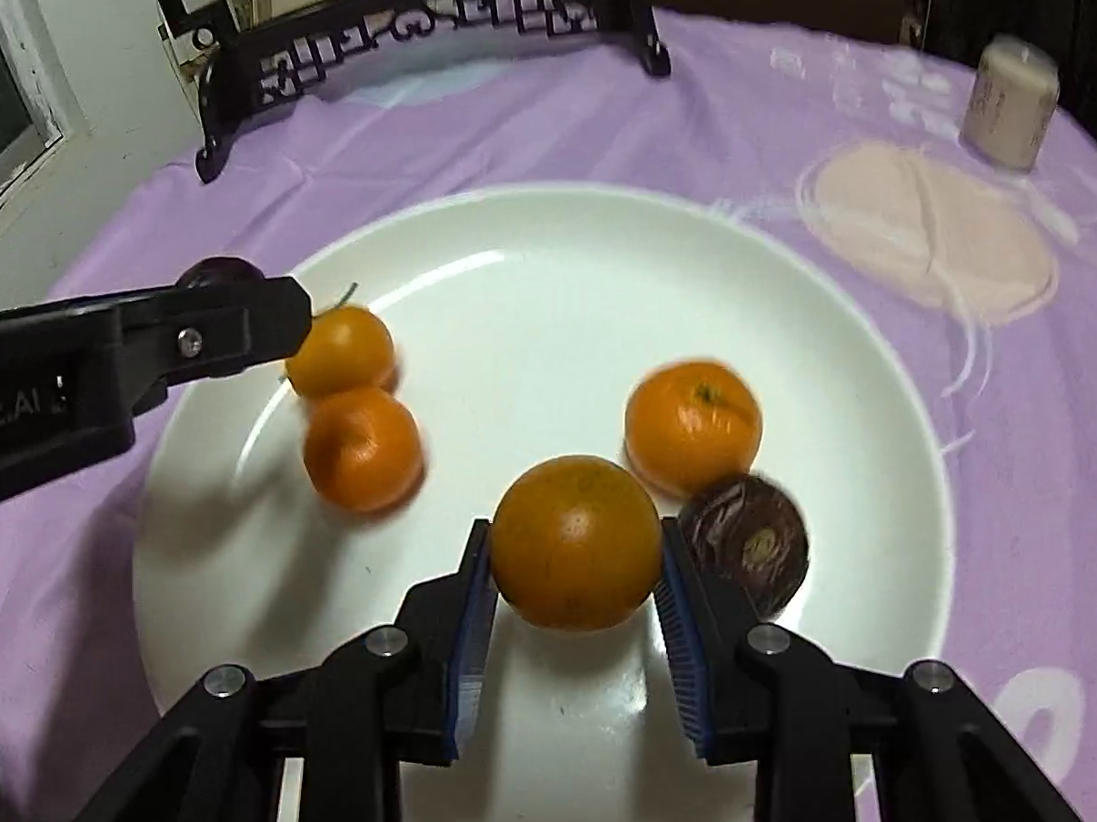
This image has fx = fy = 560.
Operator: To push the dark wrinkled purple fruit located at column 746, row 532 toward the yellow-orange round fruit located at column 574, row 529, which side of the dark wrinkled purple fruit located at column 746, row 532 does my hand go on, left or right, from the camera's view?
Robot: right
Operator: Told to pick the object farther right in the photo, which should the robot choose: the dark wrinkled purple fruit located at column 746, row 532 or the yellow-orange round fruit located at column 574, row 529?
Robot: the dark wrinkled purple fruit
